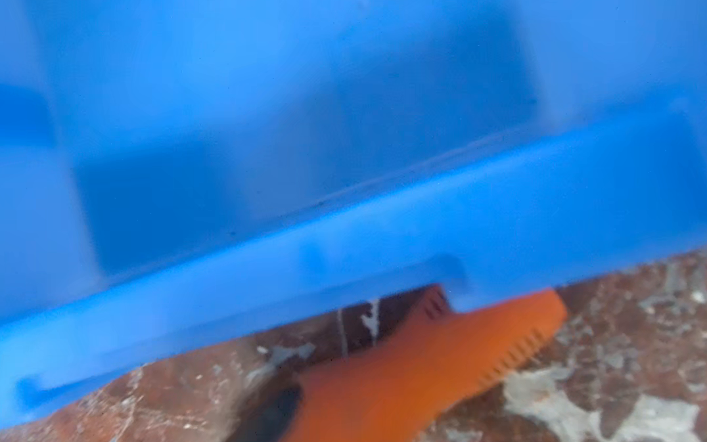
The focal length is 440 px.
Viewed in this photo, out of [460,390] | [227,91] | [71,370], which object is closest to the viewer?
[71,370]

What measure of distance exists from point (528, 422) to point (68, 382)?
9.8cm

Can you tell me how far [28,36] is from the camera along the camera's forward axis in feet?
0.409

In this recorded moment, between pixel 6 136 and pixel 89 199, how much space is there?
0.082 ft

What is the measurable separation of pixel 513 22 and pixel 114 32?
0.342 feet

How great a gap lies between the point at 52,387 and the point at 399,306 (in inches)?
2.93

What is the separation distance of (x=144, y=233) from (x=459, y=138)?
88mm

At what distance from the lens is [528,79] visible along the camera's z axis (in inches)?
3.93

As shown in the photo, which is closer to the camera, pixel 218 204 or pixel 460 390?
pixel 460 390

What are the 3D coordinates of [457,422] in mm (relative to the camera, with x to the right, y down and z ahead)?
(25, 47, 110)

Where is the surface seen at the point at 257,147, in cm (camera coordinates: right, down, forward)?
(-2.5, -1.8, 11.4)

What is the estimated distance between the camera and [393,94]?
106mm

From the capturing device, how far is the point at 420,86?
0.105 m

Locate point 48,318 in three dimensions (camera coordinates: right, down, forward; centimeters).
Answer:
(-4.9, 1.5, 6.8)

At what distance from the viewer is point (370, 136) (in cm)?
10.8

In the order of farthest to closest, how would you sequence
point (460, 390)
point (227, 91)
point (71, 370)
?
point (227, 91) > point (460, 390) > point (71, 370)

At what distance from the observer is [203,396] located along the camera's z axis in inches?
4.92

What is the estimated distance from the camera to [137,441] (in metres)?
0.131

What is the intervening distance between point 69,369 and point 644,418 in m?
0.117

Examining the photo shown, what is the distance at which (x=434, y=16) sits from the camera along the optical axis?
103 millimetres

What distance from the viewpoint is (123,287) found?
6.5cm

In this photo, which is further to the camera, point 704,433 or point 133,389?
point 133,389

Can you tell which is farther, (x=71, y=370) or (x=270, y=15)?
(x=270, y=15)
